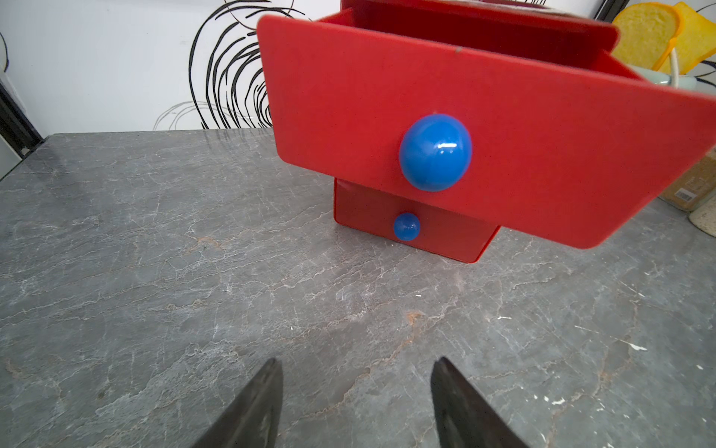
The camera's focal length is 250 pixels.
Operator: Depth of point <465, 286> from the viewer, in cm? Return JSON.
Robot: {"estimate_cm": 29.2}
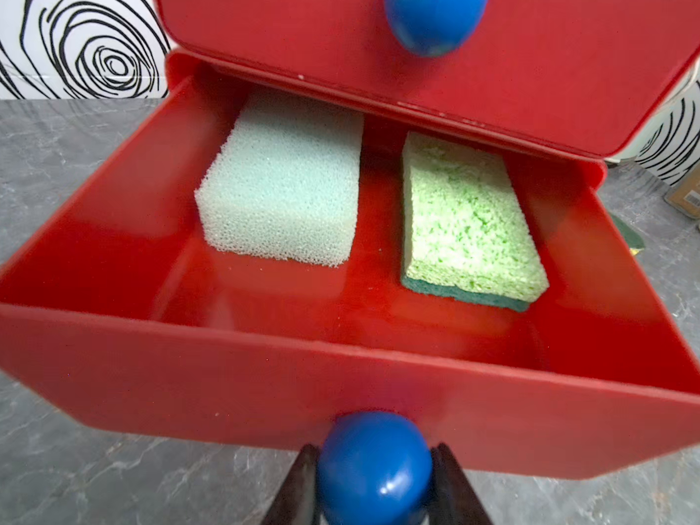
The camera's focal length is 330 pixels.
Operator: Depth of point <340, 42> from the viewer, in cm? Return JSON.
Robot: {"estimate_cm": 11.9}
